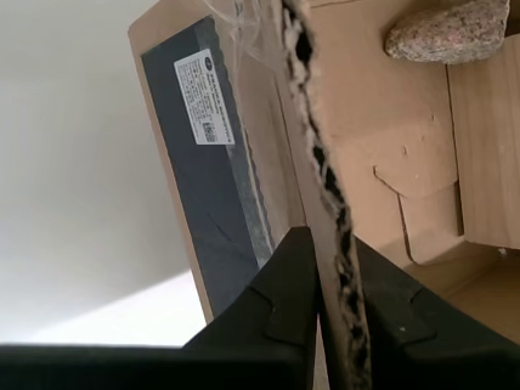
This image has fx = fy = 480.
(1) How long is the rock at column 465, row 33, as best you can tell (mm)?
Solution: 66 mm
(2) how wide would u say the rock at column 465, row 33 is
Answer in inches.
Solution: 1.2 in
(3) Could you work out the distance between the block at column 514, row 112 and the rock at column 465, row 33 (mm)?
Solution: 53 mm
